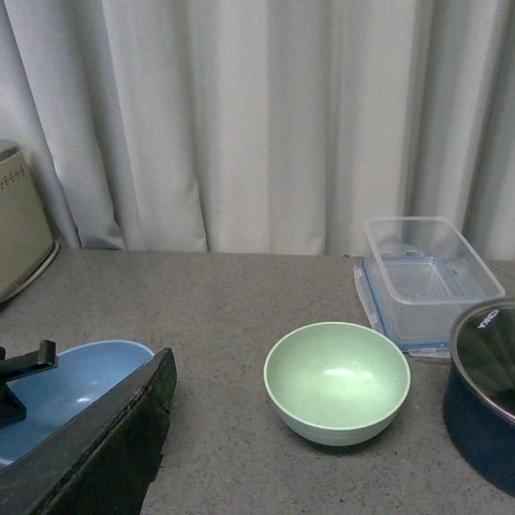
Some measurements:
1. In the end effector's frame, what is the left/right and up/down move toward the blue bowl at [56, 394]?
0.239 metres left and 0.228 metres down.
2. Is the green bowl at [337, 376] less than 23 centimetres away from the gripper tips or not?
No.
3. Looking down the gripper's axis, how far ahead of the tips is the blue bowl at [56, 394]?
0.198 metres.
